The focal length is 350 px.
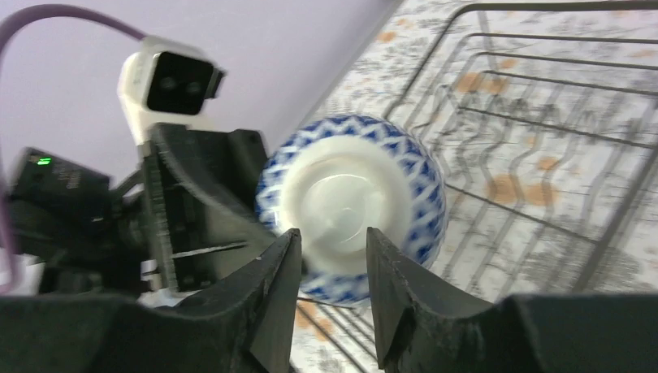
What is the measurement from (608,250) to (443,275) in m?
0.159

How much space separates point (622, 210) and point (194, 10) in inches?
25.06

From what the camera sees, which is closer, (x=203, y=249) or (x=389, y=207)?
(x=389, y=207)

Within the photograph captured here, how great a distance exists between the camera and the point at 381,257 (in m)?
0.109

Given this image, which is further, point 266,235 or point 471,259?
point 471,259

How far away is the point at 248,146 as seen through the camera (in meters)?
0.239

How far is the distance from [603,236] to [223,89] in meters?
0.607

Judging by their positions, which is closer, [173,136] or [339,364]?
[173,136]

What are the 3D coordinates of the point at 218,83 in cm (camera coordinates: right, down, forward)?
(-7.8, -7.3, 25.0)

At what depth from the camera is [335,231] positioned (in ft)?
0.558

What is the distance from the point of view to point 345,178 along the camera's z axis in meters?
0.170

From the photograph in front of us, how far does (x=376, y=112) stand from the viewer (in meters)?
0.589

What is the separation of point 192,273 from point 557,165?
1.290 ft

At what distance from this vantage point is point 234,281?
0.089m

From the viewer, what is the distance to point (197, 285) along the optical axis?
198 mm

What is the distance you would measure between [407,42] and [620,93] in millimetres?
341

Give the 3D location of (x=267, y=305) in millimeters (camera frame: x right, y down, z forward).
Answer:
(-15, 29, 84)

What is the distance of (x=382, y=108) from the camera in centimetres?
58.7

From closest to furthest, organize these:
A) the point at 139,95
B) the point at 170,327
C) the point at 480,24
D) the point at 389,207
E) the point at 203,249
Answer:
1. the point at 170,327
2. the point at 389,207
3. the point at 203,249
4. the point at 139,95
5. the point at 480,24

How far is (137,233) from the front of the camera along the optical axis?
242mm

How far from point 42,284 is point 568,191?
1.592 ft

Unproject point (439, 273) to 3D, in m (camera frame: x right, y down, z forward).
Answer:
(0.130, 0.102, 0.407)

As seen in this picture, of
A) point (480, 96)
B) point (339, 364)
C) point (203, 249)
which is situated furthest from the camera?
point (480, 96)
